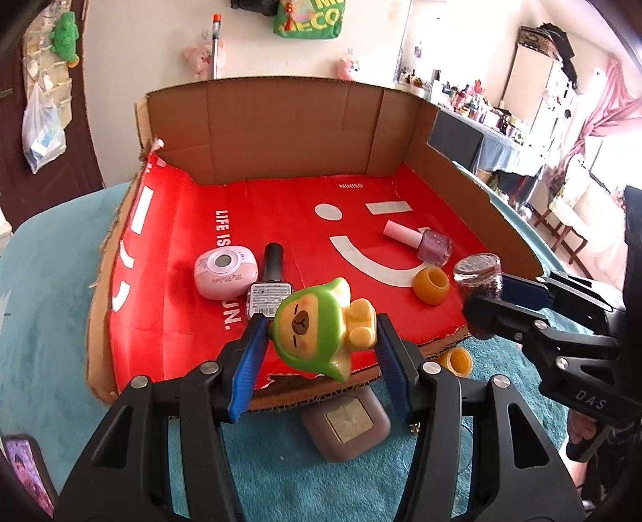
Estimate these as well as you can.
1. camera to the point at x=229, y=244 distance pls
(in m) No need to be exact.
0.23 meters, roughly.
2. distance camera the point at x=215, y=372
(in m) No need to be exact.
It's 0.07 meters away.
3. For the point at x=115, y=217 and the point at x=202, y=165, which is farther from the camera?
The point at x=202, y=165 is the farther one.
4. Give me the range from the camera to the point at x=425, y=378. (in m) No need to be exact.
0.07 meters.
5. The point at x=441, y=100 farther than the point at x=402, y=258 by? (in m) No need to be exact.
Around 1.02 meters, I think.
